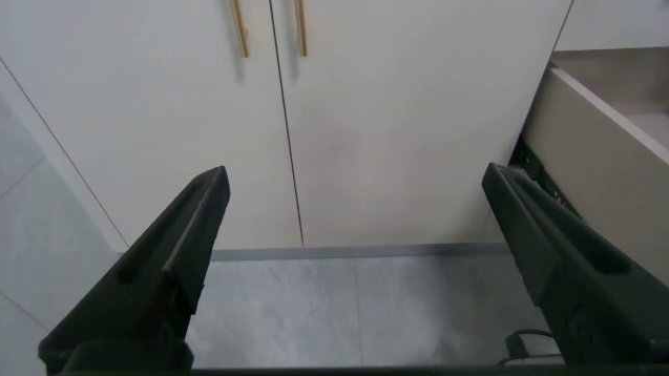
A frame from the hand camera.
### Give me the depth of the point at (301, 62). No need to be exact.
49 cm.

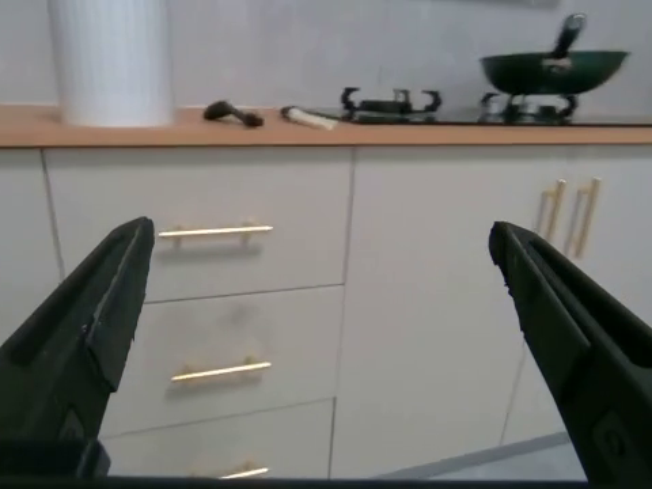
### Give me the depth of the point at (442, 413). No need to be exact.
98 cm.

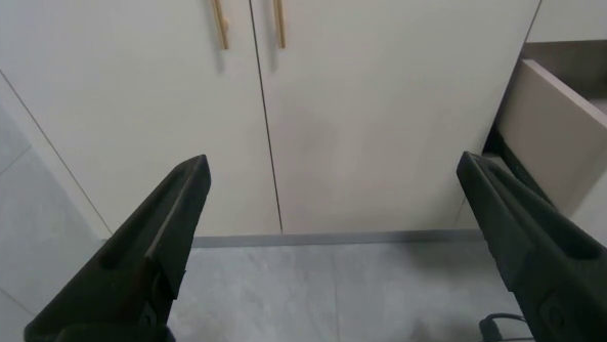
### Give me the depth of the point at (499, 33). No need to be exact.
47 cm.

